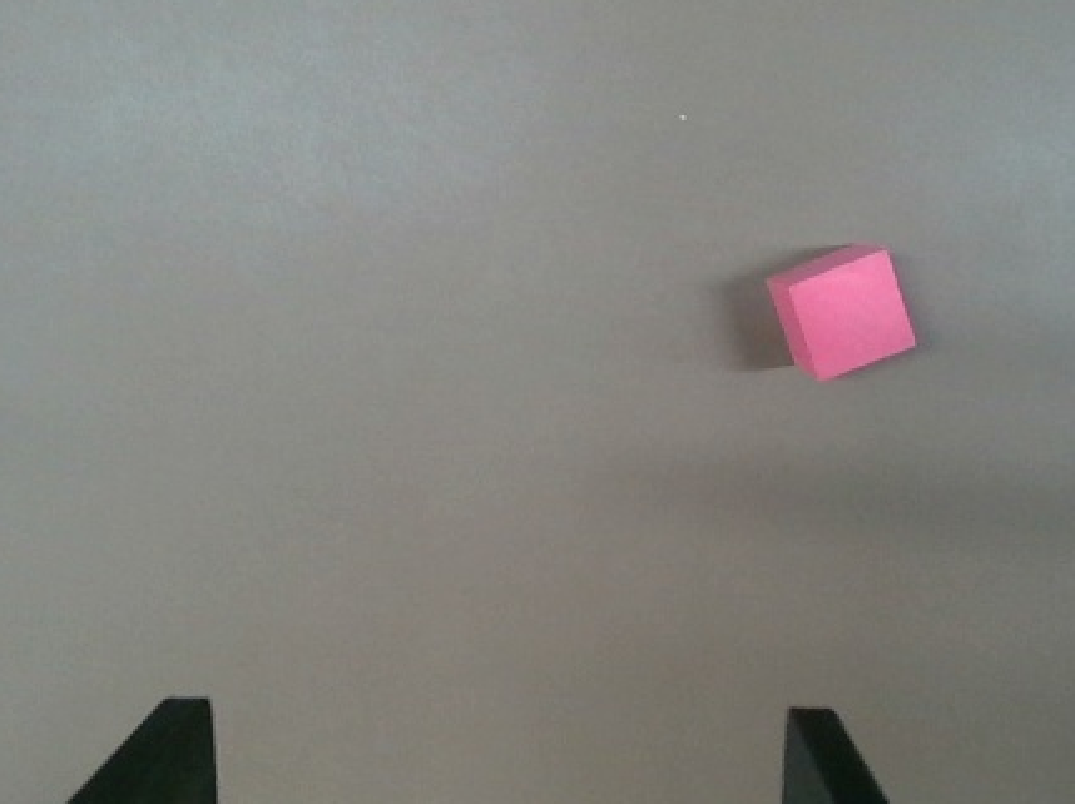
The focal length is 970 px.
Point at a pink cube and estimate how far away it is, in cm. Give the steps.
Pixel: (840, 306)
Edges: (786, 331), (899, 291)
Size in pixels = sqrt((899 - 786)^2 + (331 - 291)^2) = 120 px
Physical size ≈ 6.7 cm
Distance from the camera = focal length * physical size / size in pixels = 970 * 6.7 / 120 = 54.2 cm
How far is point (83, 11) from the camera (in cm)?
58.1
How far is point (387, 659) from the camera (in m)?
0.659
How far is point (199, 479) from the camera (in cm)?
63.6
